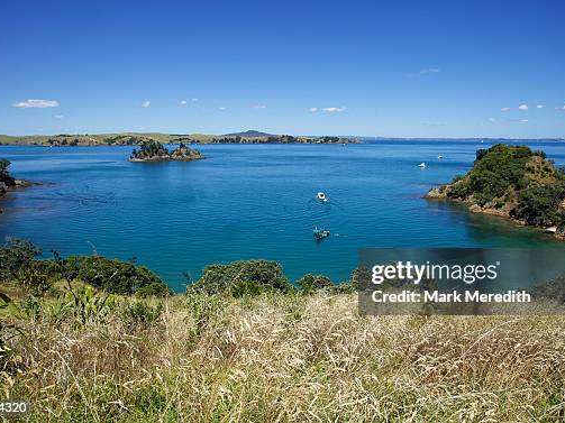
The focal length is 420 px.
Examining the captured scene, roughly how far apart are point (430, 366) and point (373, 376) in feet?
2.87

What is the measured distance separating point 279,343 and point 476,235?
155 feet

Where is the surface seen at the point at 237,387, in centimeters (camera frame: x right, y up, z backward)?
(-39, -154, -372)

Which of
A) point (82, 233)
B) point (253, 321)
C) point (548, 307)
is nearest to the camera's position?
point (253, 321)

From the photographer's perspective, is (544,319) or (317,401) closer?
(317,401)

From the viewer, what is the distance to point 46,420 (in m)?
3.50

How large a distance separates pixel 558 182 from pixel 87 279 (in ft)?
188

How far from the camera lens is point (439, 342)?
482cm

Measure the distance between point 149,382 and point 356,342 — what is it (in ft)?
7.17

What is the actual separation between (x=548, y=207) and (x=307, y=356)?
5508 centimetres

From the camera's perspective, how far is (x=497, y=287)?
265 inches

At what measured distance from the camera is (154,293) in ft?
58.7

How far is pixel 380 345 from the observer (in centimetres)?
480

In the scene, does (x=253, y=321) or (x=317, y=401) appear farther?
(x=253, y=321)

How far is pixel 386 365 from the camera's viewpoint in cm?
441

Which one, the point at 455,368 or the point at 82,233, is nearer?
the point at 455,368

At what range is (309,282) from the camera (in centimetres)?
2186

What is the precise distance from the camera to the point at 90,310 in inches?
232

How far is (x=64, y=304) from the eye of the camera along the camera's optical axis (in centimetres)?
620

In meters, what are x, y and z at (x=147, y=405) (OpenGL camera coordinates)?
(-1.20, -1.73, -3.83)

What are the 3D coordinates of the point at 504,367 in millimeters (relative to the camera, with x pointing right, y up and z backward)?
(2346, -1647, -4404)

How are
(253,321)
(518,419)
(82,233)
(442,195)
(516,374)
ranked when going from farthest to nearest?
1. (442,195)
2. (82,233)
3. (253,321)
4. (516,374)
5. (518,419)

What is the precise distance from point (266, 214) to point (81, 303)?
50.4m
